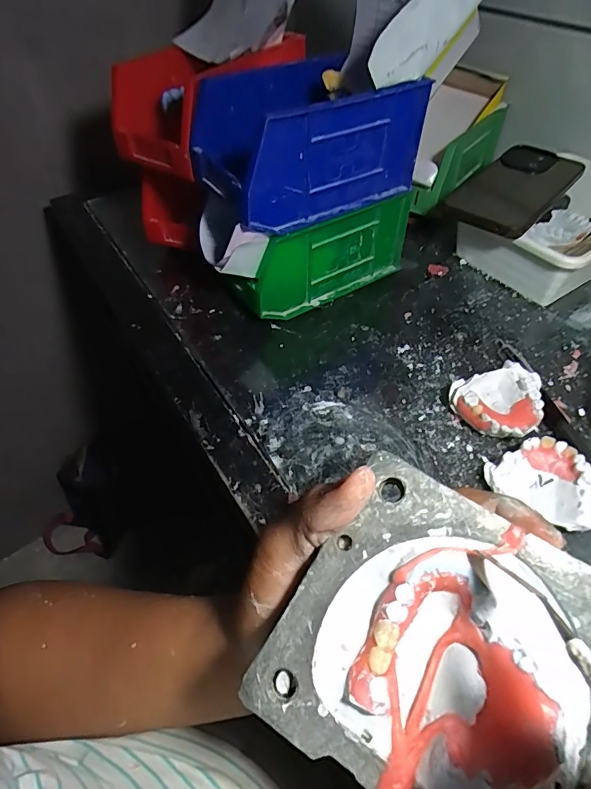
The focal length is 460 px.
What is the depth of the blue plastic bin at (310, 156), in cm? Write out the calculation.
Edges: (190, 145), (419, 145)
True span across the view ≈ 18.7 cm
Span in pixels = 419 - 190 = 229 px
Depth = focal length × true span / span in pixels = 460 × 18.7 / 229 = 37.6 cm
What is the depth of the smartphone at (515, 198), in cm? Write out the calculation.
Edges: (445, 206), (585, 167)
True span across the view ≈ 14.3 cm
Span in pixels = √((585 - 445)² + (206 - 167)²) = 145 px
Depth = focal length × true span / span in pixels = 460 × 14.3 / 145 = 45.4 cm
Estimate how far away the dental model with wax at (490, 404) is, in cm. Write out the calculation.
Edges: (449, 402), (543, 402)
True span across the view ≈ 7.1 cm
Span in pixels = 543 - 449 = 94 px
Depth = focal length × true span / span in pixels = 460 × 7.1 / 94 = 34.7 cm
